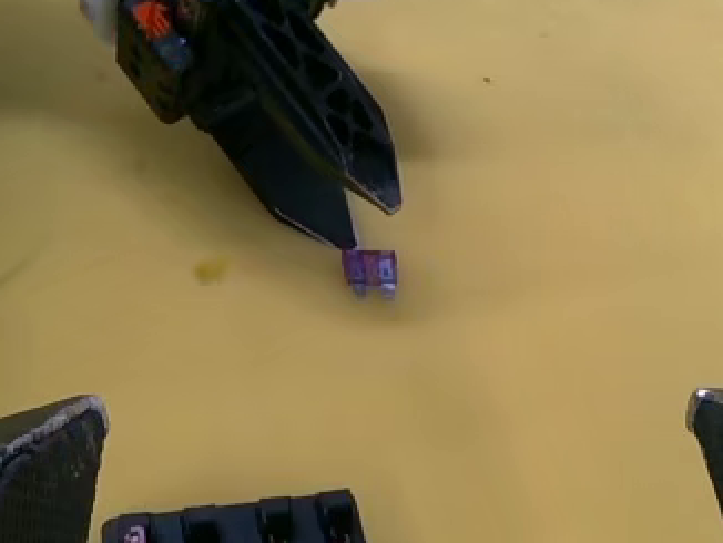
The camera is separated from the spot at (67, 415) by 9cm.
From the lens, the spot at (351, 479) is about 25cm away.
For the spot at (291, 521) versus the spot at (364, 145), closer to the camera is the spot at (291, 521).
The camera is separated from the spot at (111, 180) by 31cm.
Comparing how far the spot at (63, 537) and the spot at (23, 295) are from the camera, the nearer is the spot at (63, 537).
